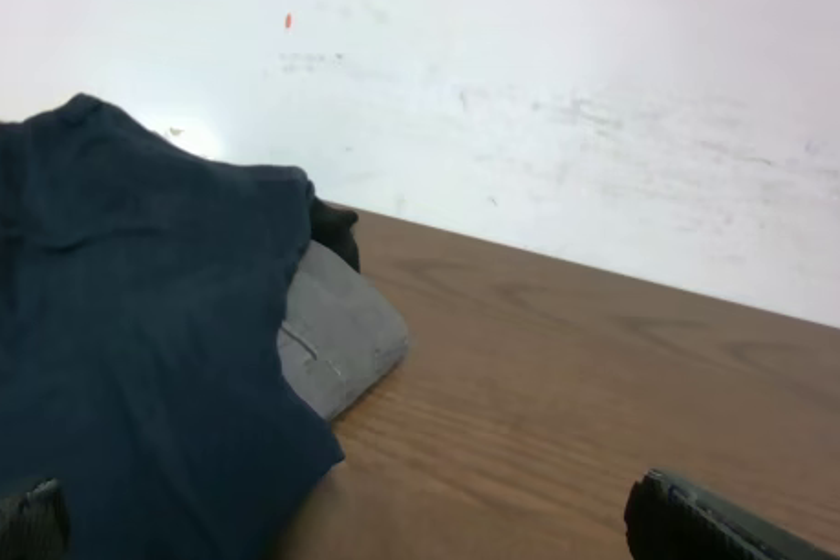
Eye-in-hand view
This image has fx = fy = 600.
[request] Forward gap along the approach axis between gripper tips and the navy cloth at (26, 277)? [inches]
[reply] 9.0 in in the pointing direction.
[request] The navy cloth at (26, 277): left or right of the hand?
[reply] My answer: left.
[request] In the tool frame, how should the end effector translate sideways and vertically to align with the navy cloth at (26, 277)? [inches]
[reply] Shift 7.1 in left and 2.5 in down.
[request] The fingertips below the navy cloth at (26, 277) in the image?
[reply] Yes.
